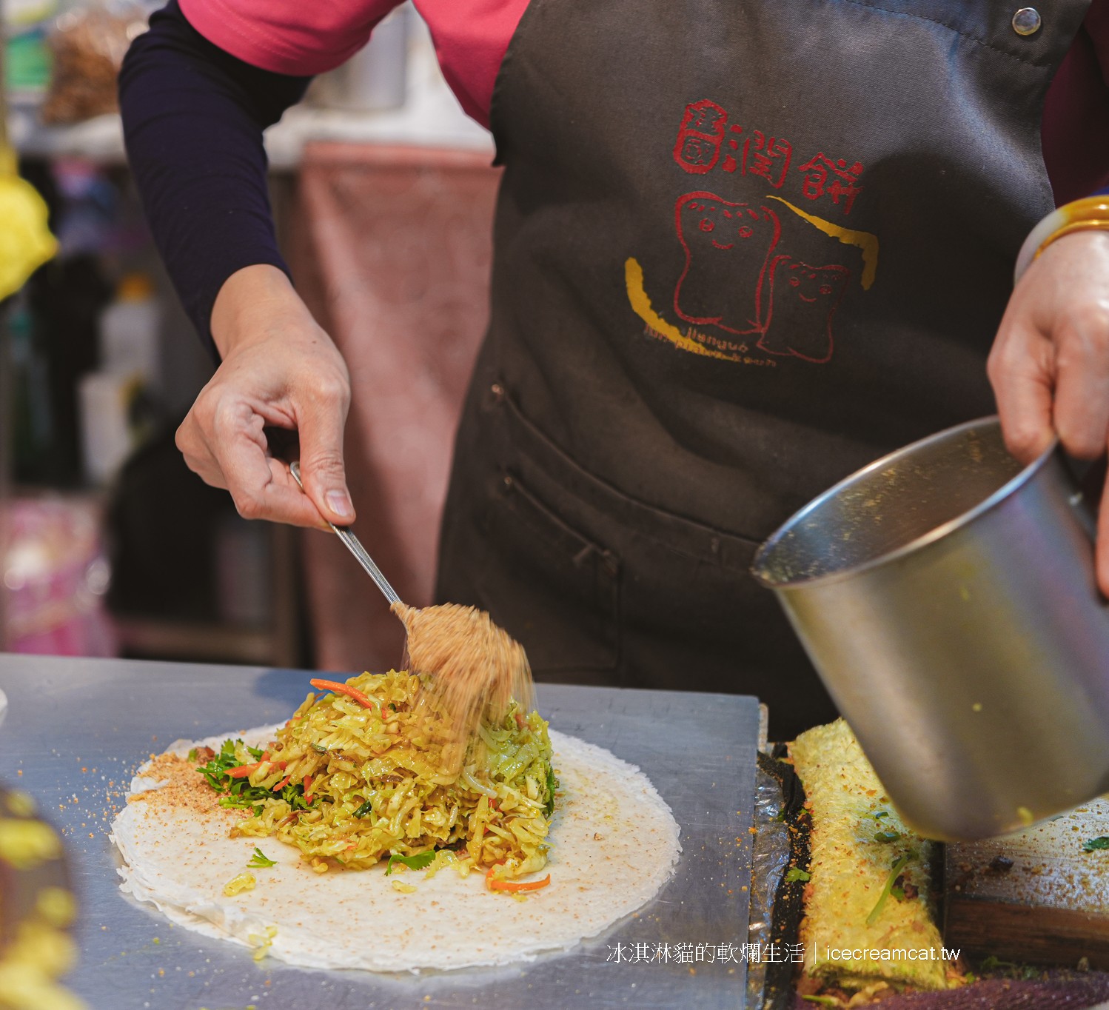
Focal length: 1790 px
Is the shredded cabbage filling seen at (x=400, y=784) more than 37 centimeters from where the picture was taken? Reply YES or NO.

YES.

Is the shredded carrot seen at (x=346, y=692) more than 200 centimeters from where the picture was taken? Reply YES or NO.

NO.

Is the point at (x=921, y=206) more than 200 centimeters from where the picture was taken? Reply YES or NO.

NO.

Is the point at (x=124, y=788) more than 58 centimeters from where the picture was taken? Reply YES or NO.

YES.

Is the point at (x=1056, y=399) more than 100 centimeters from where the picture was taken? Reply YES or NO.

NO.

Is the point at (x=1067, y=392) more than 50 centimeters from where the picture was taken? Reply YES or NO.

YES.

